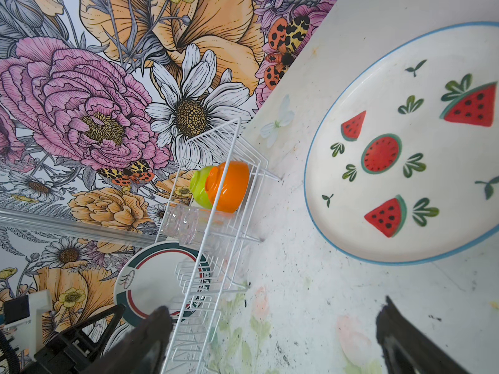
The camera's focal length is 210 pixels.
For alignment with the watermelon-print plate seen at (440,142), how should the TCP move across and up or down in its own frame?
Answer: right 13.9 centimetres, up 4.9 centimetres
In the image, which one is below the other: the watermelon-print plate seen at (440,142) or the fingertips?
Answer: the fingertips
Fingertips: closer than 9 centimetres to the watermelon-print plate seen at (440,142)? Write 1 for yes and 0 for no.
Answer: 0
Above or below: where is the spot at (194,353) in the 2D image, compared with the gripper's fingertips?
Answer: below
